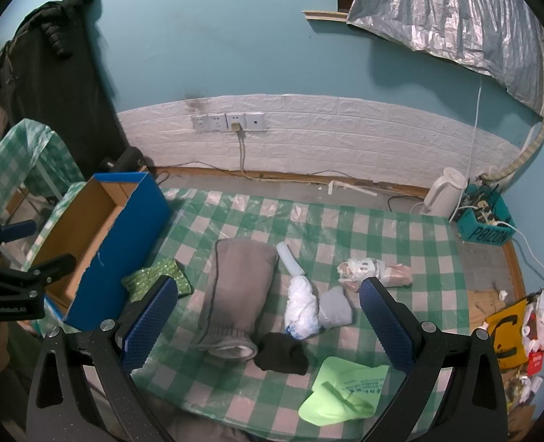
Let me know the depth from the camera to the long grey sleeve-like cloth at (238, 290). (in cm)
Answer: 29.6 centimeters.
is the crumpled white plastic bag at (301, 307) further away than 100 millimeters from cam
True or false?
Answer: True.
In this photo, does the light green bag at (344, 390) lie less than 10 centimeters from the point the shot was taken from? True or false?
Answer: False.
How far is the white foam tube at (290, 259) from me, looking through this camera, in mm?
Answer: 368 millimeters.
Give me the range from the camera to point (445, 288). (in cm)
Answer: 29.3 centimeters.
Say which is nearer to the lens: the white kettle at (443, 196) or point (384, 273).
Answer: Point (384, 273).
